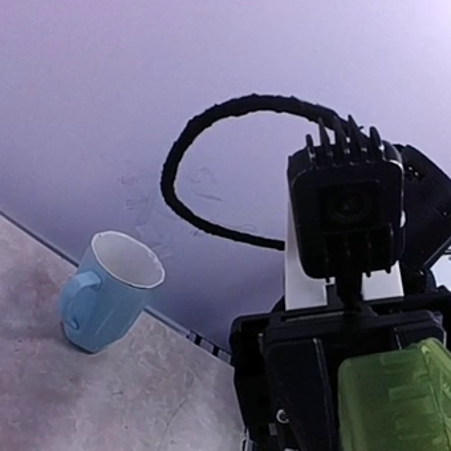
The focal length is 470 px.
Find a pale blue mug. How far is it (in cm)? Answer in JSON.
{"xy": [106, 295], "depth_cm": 42.0}
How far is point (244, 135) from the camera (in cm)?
56.9
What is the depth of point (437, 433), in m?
0.09
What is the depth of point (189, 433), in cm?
48.2
